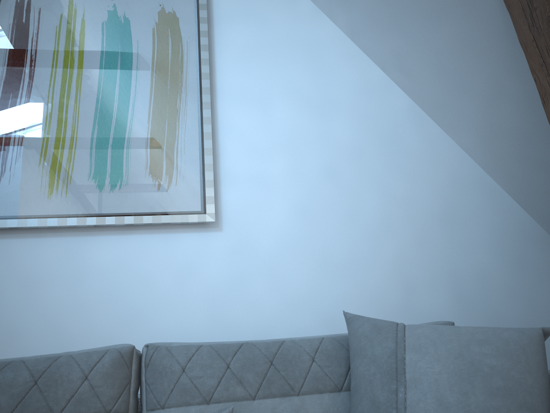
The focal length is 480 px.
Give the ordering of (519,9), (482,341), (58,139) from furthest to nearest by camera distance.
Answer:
(58,139)
(519,9)
(482,341)

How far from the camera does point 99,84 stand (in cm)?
205

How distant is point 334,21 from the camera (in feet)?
7.76

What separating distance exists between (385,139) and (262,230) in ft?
2.45

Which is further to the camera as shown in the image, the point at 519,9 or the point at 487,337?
the point at 519,9

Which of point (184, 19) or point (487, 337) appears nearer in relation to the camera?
point (487, 337)

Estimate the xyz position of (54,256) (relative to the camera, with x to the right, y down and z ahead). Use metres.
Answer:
(-0.86, 0.20, 1.86)

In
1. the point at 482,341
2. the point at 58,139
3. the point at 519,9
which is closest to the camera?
the point at 482,341

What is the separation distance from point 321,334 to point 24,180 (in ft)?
4.40

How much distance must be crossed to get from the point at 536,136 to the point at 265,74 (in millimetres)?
1195

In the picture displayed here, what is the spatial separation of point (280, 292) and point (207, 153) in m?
0.67

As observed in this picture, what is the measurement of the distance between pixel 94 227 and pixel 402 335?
130 centimetres

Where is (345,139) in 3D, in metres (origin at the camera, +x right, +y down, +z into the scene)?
(0.33, -0.31, 2.22)

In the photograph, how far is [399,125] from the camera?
2.29 metres

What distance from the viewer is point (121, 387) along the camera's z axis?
4.00ft

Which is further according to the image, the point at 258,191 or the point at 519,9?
the point at 258,191

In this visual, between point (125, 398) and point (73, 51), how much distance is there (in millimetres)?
1522

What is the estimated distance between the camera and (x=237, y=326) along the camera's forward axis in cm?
191

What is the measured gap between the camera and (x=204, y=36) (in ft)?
7.19

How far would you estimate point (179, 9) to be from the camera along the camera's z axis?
221 centimetres

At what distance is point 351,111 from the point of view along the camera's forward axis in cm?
226

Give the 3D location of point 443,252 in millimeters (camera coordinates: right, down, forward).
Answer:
(764, 208, 2154)

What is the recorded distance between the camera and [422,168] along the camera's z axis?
2.25 meters
